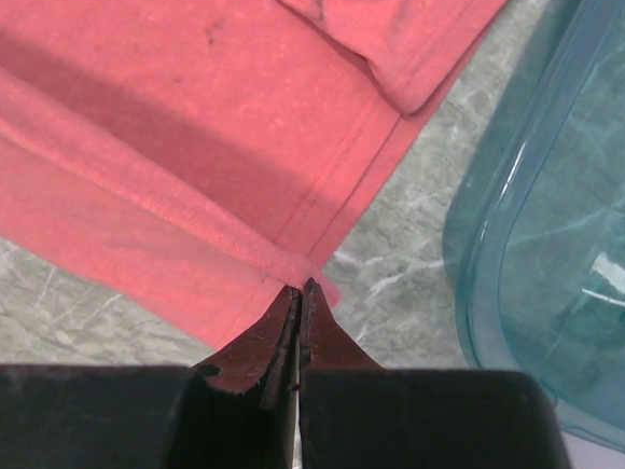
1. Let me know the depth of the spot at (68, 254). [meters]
The depth is 0.216m.
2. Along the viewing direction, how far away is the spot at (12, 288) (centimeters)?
Depth: 21.5cm.
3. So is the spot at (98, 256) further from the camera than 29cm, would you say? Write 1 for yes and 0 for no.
0
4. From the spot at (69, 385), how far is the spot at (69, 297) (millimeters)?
~217mm
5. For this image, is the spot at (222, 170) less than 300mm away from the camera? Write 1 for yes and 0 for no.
1
